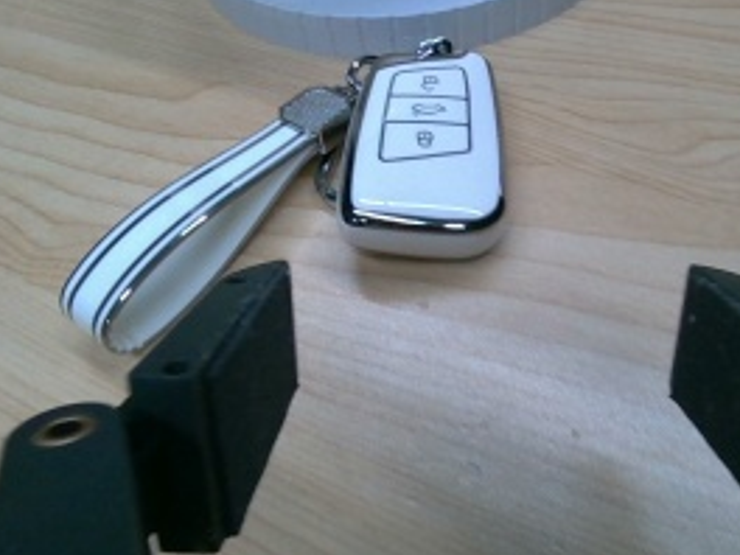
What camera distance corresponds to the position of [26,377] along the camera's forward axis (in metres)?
0.155

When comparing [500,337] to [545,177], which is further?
[545,177]

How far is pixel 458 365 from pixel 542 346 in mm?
20

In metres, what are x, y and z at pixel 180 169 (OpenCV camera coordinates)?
(-0.055, -0.032, 0.187)

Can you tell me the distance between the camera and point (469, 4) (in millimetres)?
188

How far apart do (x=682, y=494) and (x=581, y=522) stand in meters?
0.021

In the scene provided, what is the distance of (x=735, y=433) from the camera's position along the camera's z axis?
0.077m

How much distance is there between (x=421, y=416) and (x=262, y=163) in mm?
75

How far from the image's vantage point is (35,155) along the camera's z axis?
0.200m

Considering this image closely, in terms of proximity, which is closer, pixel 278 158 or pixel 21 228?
pixel 278 158

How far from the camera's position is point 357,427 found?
134mm

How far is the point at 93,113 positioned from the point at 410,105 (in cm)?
11.1

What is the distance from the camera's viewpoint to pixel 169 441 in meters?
0.070

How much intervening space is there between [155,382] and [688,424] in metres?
0.107

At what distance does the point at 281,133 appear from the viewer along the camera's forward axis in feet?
0.550

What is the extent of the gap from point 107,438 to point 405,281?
0.096m

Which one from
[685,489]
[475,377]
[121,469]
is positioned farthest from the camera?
[475,377]

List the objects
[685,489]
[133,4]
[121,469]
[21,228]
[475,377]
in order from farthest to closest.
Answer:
[133,4] > [21,228] > [475,377] > [685,489] > [121,469]

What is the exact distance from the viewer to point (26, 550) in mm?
52

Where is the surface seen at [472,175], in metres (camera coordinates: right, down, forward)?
(0.025, -0.025, 0.145)

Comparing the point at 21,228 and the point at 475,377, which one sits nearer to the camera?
the point at 475,377

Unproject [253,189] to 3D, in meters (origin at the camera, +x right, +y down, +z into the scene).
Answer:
(-0.029, -0.023, 0.162)

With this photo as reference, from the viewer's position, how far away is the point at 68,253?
175 millimetres
